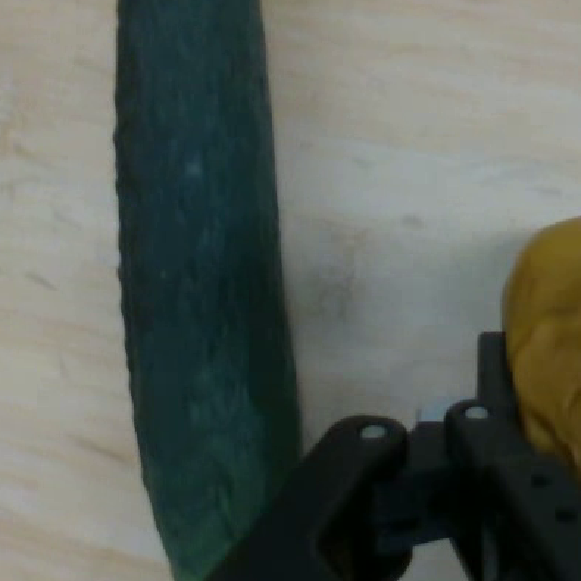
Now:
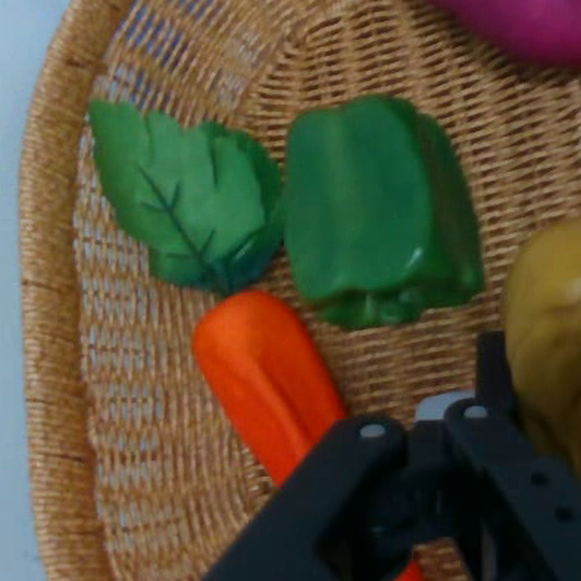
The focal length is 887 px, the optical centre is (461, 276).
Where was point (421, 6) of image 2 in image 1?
out of view
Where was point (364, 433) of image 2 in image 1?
on the gripper
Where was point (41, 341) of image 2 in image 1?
out of view
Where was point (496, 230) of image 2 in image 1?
out of view
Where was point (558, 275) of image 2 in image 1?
moved
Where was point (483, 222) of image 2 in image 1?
out of view
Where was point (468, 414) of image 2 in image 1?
on the gripper
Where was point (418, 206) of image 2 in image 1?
out of view
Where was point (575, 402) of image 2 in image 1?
moved
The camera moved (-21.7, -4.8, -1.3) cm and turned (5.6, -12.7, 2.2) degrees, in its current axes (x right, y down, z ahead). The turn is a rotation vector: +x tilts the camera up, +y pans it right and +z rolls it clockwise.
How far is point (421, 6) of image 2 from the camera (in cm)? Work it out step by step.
Same point in image 1: out of view, so can't triangulate
Depth ≈ 39.1 cm
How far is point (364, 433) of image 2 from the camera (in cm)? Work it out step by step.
Same point in image 1: it moves with the camera, so can't triangulate
Depth ≈ 14.2 cm
